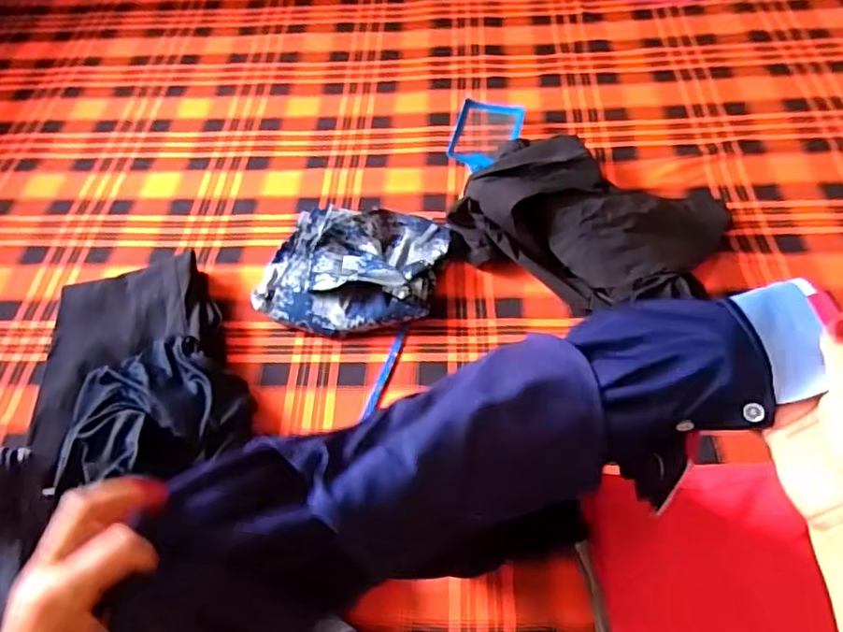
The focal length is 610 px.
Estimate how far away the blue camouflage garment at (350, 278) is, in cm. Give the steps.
Edge pixels: (254, 289), (434, 289)
True span ≈ 29.4 cm
Span in the image = 434 - 254 = 180 px
Distance from the camera = focal length * true span / span in the image = 610 * 29.4 / 180 = 99.6 cm
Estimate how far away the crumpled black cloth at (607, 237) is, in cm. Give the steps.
Edge pixels: (464, 191), (705, 293)
True span ≈ 42.7 cm
Span in the image = sqrt((705 - 464)^2 + (293 - 191)^2) = 262 px
Distance from the camera = focal length * true span / span in the image = 610 * 42.7 / 262 = 99.4 cm
